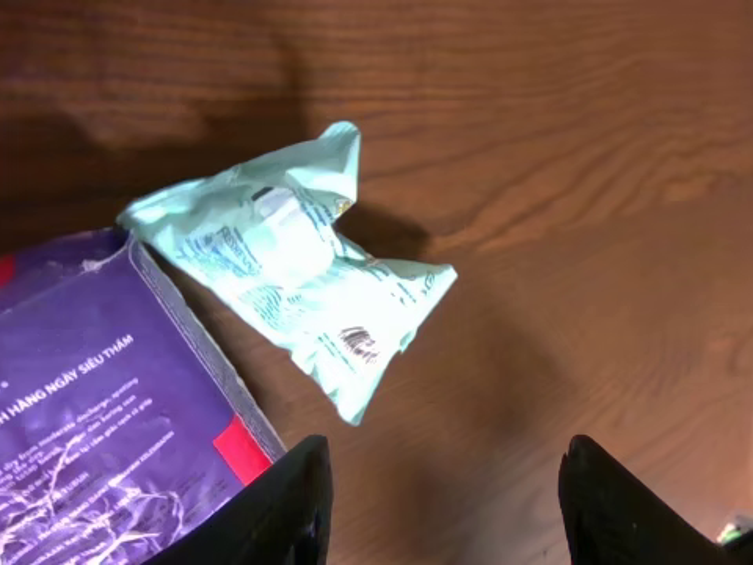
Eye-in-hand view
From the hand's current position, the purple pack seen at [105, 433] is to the left.
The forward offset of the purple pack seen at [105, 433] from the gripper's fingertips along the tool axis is 1 inch.
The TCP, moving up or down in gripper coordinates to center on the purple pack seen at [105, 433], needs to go 0.8 inches down.
